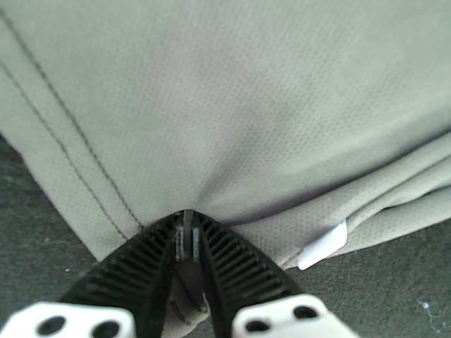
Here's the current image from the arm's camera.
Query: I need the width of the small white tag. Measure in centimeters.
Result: The span of the small white tag from edge to edge is 1.1 centimeters.
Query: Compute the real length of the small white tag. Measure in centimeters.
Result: In real life, the small white tag is about 3.1 centimeters long.
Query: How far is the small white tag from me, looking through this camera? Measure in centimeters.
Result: The estimated depth of the small white tag from the camera is 15.4 centimeters.
